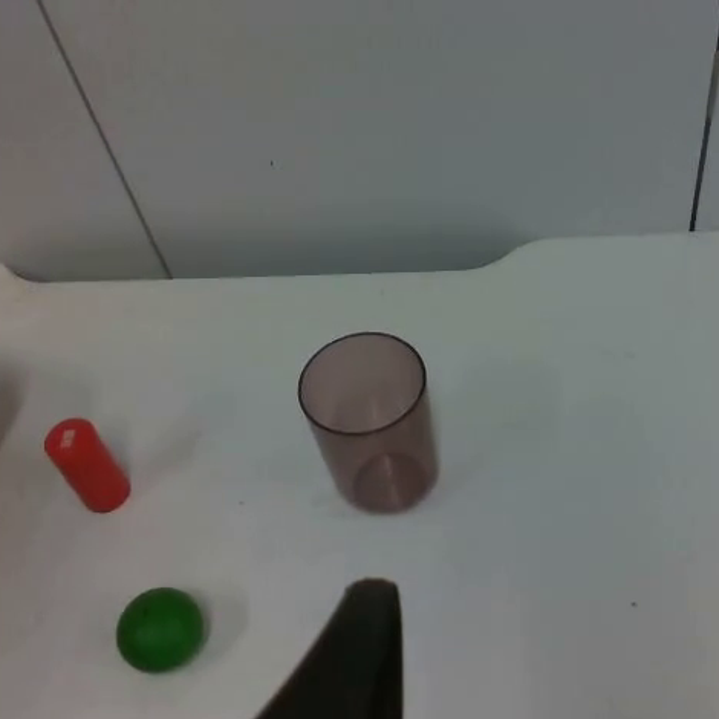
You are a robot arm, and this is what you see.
<question>How long is the translucent cup located at (361, 386) at its longest point?</question>
<answer>4.2 inches.</answer>
<question>open gripper how much for the translucent cup located at (361, 386)?</question>
<answer>2.5 inches.</answer>
<question>Check whether the width of the red cylinder located at (77, 450) is under 0.6 inches. Write 1 for yes and 0 for no.</question>
<answer>0</answer>
<question>Can you tell how far the red cylinder located at (77, 450) is from the camera?</question>
<answer>21.3 inches.</answer>
<question>How far are the translucent cup located at (361, 386) and the red cylinder located at (77, 450) from each other?</question>
<answer>6.6 inches.</answer>
